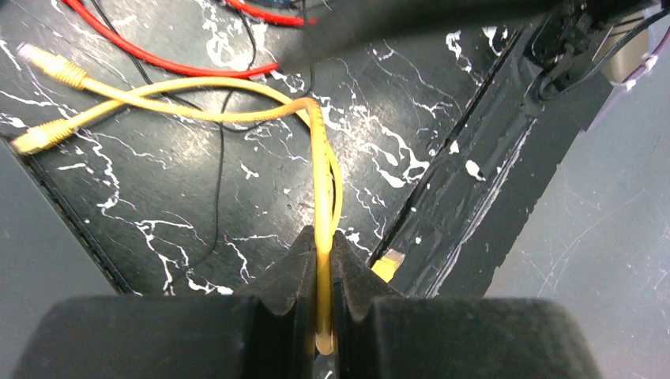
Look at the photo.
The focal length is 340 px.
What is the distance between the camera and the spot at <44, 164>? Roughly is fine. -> 24 cm
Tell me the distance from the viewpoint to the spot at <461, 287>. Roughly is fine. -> 34 cm
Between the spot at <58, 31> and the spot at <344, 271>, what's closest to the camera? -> The spot at <344, 271>
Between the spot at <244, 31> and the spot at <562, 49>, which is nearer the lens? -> The spot at <244, 31>
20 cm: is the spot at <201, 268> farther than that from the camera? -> Yes
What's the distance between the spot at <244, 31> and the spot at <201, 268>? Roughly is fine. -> 19 cm
